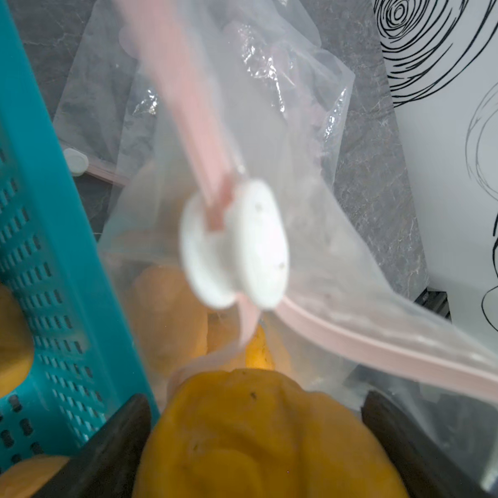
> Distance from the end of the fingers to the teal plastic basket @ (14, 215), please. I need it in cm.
roughly 11.7 cm
